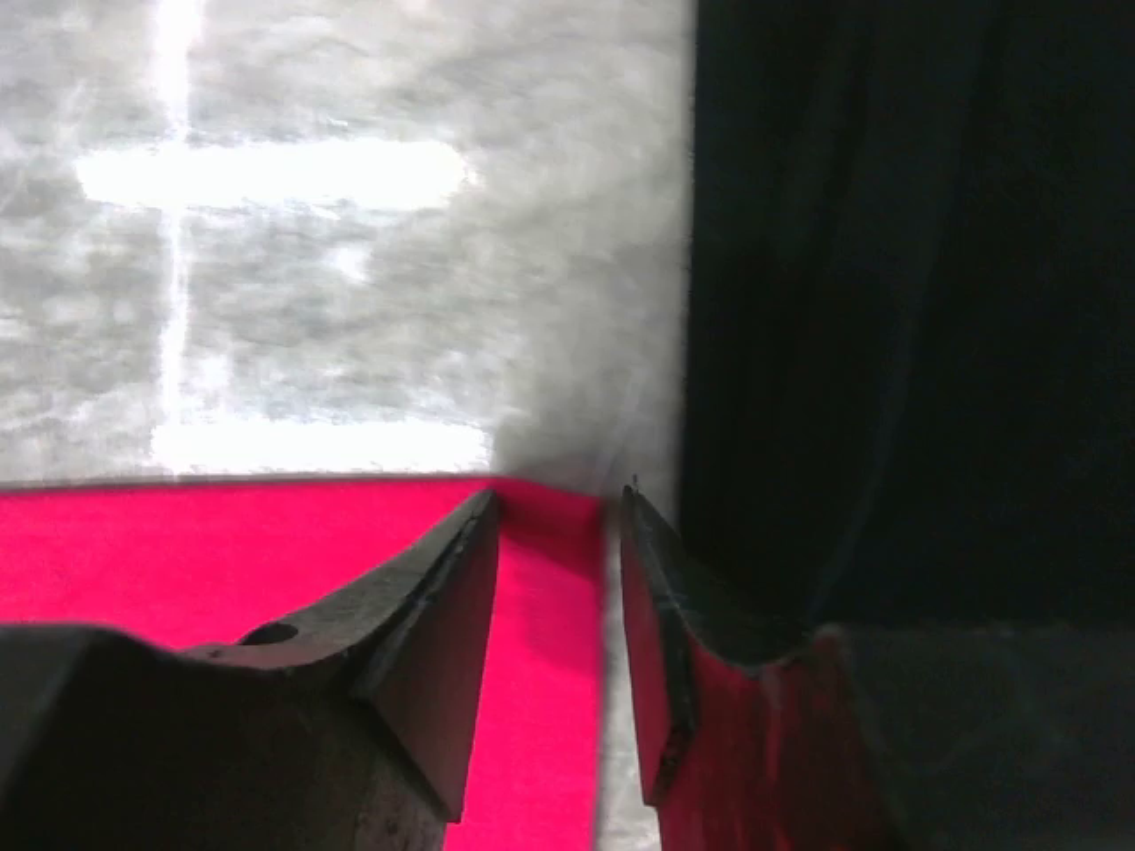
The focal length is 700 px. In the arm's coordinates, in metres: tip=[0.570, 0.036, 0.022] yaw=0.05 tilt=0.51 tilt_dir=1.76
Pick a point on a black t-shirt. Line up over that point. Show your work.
Black t-shirt: pixel (905, 302)
Going straight down, the gripper lands at: (558, 502)
Gap right in the picture ≈ 0.057 m
Gap up in the picture ≈ 0.049 m
Picture right, in the arm's axes = (cos(yaw), sin(yaw)) = (cos(0.05), sin(0.05)) = (0.999, 0.050)
Picture up, in the arm's axes = (-sin(yaw), cos(yaw)) = (-0.050, 0.999)
Move = gap right · picture right + gap up · picture up = 0.057 · (0.999, 0.050) + 0.049 · (-0.050, 0.999) = (0.054, 0.052) m
Target = tip + move = (0.570, 0.036) + (0.054, 0.052) = (0.624, 0.088) m
Distance to move = √(0.054² + 0.052²) = 0.075 m
Already lined up (within 0.02 m)? 0.075 ≥ 0.02, so no
